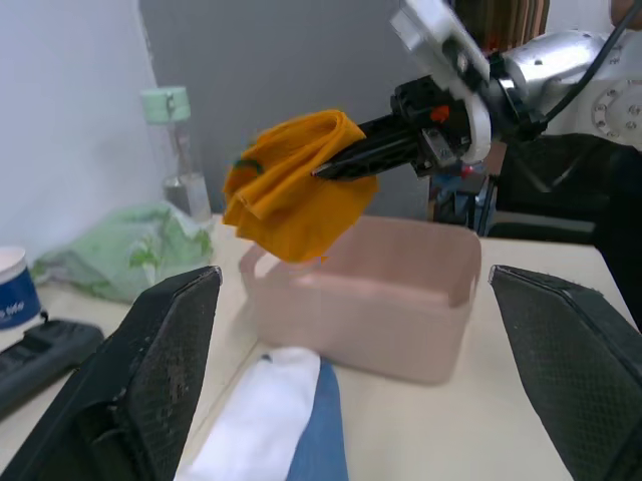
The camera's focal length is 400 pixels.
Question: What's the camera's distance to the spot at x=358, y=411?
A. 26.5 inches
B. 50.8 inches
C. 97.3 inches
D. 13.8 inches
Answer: D

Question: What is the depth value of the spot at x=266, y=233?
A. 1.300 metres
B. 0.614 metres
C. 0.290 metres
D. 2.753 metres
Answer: C

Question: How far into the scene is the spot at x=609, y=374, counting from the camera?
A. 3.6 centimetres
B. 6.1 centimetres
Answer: B

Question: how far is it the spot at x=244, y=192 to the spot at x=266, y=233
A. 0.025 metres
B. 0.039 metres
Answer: B

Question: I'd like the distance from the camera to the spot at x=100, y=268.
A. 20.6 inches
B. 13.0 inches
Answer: A

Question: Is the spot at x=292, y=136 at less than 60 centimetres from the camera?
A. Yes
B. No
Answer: A

